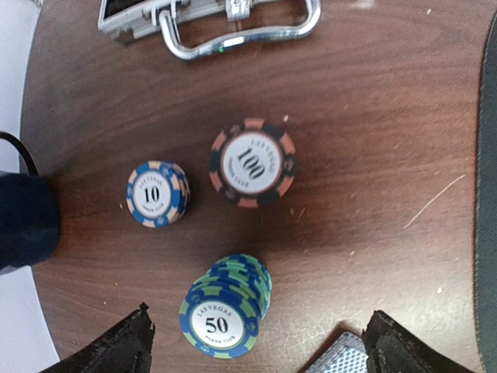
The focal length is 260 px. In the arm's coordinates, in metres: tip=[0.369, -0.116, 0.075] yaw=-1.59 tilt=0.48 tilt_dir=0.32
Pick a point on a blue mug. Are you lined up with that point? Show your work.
Blue mug: at (29, 219)
Where the gripper would land: (267, 304)
Gap right in the picture ≈ -0.185 m
Gap up in the picture ≈ 0.033 m
Picture right, in the arm's axes = (cos(yaw), sin(yaw)) = (cos(-1.59), sin(-1.59)) = (-0.019, -1.000)
Picture up, in the arm's axes = (-sin(yaw), cos(yaw)) = (1.000, -0.019)
Move = gap right × picture right + gap up × picture up = -0.185 × (-0.019, -1.000) + 0.033 × (1.000, -0.019) = (0.037, 0.184) m
Goal = tip + move = (0.369, -0.116) + (0.037, 0.184) = (0.406, 0.068) m
Length of the move = √(0.037² + 0.184²) = 0.188 m
Lined up (within 0.02 m)? 0.188 ≥ 0.02, so no
